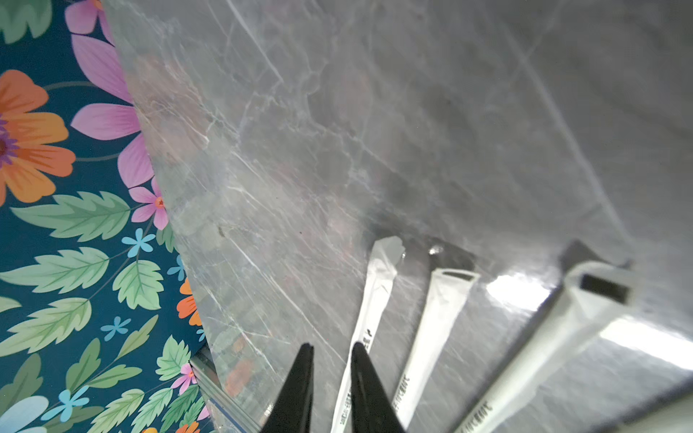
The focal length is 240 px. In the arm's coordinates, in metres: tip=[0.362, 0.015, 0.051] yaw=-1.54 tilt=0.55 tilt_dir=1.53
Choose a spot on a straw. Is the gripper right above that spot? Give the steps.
Straw: pixel (375, 300)
Spot straight below the gripper: (370, 298)
Gap right in the picture: about 0.003 m
Gap up in the picture: about 0.001 m
Picture right, in the arm's axes = (cos(yaw), sin(yaw)) = (cos(-1.54), sin(-1.54)) = (0.031, -1.000)
Picture up, in the arm's axes = (-sin(yaw), cos(yaw)) = (1.000, 0.031)
Move = gap right * picture right + gap up * picture up = 0.003 * (0.031, -1.000) + 0.001 * (1.000, 0.031) = (0.001, -0.003) m
New position = tip + move = (0.362, 0.015) + (0.001, -0.003) = (0.363, 0.012) m
Length of the move = sqrt(0.001^2 + (-0.003)^2) = 0.003 m
Lined up (within 0.02 m)? 0.003 < 0.02, so yes
